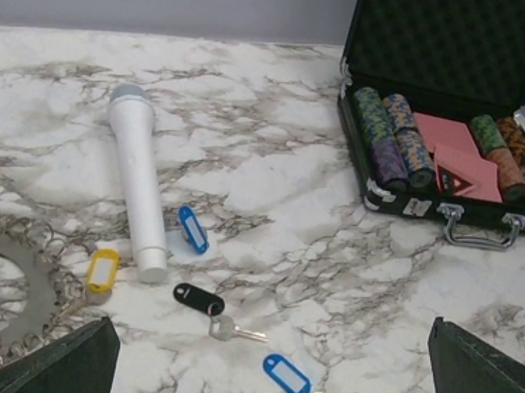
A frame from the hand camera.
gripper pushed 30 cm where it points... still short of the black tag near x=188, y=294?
No
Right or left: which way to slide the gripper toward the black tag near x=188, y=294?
Left
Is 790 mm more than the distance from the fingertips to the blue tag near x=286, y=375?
Yes
